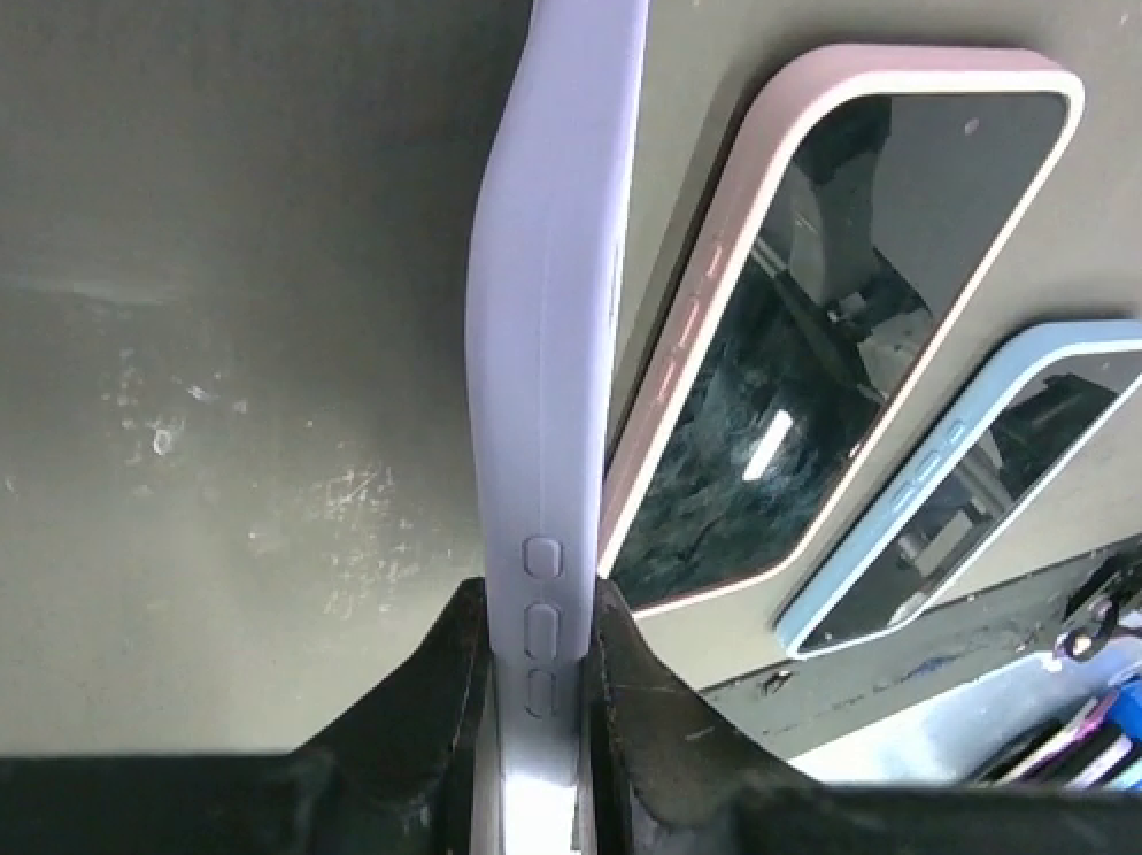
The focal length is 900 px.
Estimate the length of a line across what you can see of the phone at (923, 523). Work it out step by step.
Actual span ≈ 15.5 cm
Opposite edges: (801, 655), (1114, 319)
Span in pixels = sqrt((1114 - 801)^2 + (655 - 319)^2) = 459 px
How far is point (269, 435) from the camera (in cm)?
15.3
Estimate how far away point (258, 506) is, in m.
0.165
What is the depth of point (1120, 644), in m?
0.723
